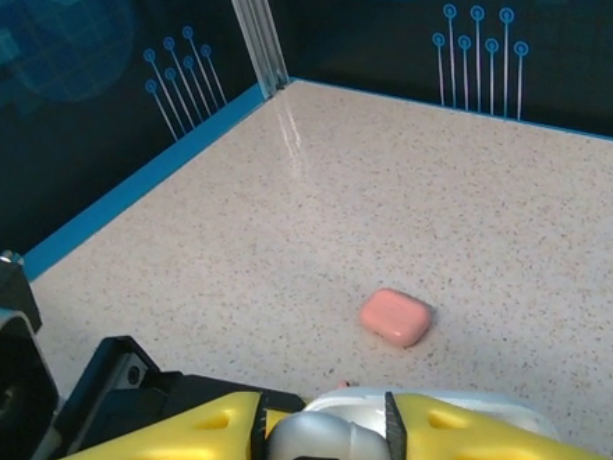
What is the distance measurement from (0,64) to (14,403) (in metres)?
0.646

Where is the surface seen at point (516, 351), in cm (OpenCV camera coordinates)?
(17.1, 10.0, 44.2)

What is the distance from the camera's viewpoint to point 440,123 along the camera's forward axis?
710 mm

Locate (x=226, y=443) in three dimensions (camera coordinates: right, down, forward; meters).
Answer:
(-0.010, 0.028, 0.072)

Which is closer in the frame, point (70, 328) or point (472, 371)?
point (472, 371)

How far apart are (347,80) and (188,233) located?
14.81 inches

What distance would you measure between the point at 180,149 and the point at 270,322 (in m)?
0.403

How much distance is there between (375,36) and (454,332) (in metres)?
0.472

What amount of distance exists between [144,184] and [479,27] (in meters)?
0.497

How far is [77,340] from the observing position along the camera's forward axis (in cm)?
57.1

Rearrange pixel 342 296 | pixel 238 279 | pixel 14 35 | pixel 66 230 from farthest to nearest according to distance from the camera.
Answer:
1. pixel 66 230
2. pixel 14 35
3. pixel 238 279
4. pixel 342 296

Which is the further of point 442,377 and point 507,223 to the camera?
point 507,223

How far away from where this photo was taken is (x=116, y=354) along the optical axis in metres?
0.178

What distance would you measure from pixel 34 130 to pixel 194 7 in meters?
0.295

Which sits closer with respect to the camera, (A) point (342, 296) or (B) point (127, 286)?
(A) point (342, 296)

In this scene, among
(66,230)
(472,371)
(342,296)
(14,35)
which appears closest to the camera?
(472,371)

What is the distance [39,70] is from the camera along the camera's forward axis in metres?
0.675

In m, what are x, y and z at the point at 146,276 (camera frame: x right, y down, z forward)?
(-0.180, 0.053, 0.621)

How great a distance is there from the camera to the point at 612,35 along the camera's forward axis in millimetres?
561

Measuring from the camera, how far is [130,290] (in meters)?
0.610

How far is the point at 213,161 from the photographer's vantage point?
0.770 metres

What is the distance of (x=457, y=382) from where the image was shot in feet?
1.428

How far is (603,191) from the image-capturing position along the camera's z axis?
550 mm
